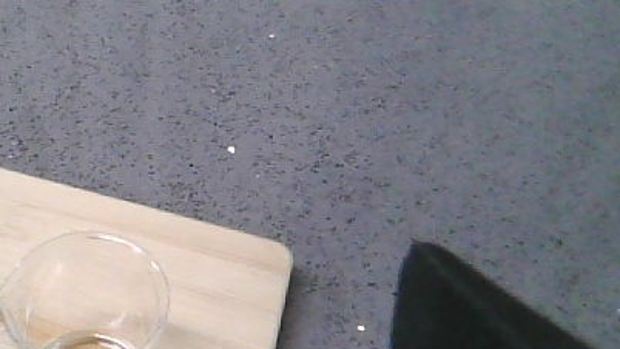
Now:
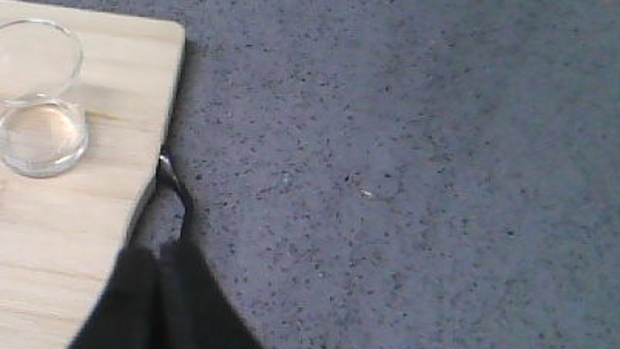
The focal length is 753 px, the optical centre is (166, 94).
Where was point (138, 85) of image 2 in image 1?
[227, 331]
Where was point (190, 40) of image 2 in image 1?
[295, 268]
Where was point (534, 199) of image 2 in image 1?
out of view
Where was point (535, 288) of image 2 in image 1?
out of view
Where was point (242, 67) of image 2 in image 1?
[364, 314]
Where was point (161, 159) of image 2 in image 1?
out of view
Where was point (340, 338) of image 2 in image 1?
out of view
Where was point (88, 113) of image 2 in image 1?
out of view
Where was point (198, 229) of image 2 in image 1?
out of view
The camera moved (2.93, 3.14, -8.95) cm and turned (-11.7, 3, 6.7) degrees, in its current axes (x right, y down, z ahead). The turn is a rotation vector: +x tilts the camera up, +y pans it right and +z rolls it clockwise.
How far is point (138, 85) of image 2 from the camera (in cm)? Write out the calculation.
Same point in image 1: (227, 331)
Lens distortion: small
Corrected for the turn = (227, 331) rotated by (11.7, -3, -6.7) degrees = (203, 164)
Parallax in y = 164 - 85 = 79 px
Pixels from centre = 164 - 94 = 70 px
Depth = (focal length * move down - pixels from centre * move ahead) / parallax = (753 * 3.14 - 70 * (-8.95)) / 79 = (2364.42 - (-626.5)) / 79 = 2990.92 / 79 = 37.9 cm
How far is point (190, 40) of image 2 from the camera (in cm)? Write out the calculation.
Same point in image 1: (295, 268)
Lens distortion: small
Corrected for the turn = (295, 268) rotated by (11.7, -3, -6.7) degrees = (262, 97)
Parallax in x = 262 - 190 = 72 px
Pixels from centre = 262 - 166 = 96 px
Depth = (focal length * move right - pixels from centre * move ahead) / parallax = (753 * 2.93 - 96 * (-8.95)) / 72 = (2206.29 - (-859.2)) / 72 = 3065.49 / 72 = 42.6 cm
